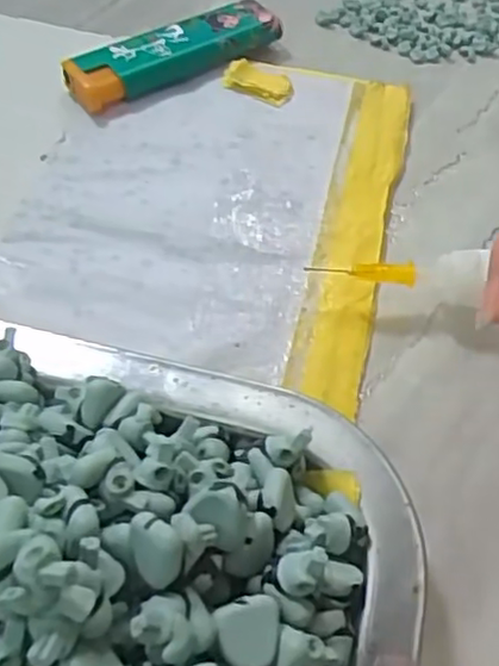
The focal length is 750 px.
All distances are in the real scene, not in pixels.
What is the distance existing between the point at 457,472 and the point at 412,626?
0.153 ft

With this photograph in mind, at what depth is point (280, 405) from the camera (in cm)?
17.9

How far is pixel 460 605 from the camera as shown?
17.3cm

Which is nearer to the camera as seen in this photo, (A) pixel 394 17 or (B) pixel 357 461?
(B) pixel 357 461

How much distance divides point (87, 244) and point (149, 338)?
0.122ft

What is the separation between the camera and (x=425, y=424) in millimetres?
198

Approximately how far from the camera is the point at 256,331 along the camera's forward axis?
8.15 inches

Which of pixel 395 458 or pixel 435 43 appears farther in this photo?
pixel 435 43

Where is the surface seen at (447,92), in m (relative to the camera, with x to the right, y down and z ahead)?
(0.074, -0.090, 0.268)

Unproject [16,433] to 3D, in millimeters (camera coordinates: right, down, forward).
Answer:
(-46, 20, 158)

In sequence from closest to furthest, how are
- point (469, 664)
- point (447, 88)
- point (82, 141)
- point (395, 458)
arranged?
point (469, 664), point (395, 458), point (82, 141), point (447, 88)

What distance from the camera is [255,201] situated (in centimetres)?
23.0

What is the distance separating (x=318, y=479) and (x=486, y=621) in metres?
0.049

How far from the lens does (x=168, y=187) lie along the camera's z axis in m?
0.233

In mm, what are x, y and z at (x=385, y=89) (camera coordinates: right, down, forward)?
(49, -87, 259)

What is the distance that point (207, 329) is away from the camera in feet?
0.679

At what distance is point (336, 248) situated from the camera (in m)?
0.223

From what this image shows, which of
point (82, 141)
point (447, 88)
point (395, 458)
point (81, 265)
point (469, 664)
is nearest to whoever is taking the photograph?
point (469, 664)

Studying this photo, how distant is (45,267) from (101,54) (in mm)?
83

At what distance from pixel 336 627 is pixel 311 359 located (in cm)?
7.2

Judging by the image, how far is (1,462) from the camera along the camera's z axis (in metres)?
0.144

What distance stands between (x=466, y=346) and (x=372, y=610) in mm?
84

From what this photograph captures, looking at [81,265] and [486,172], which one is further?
[486,172]
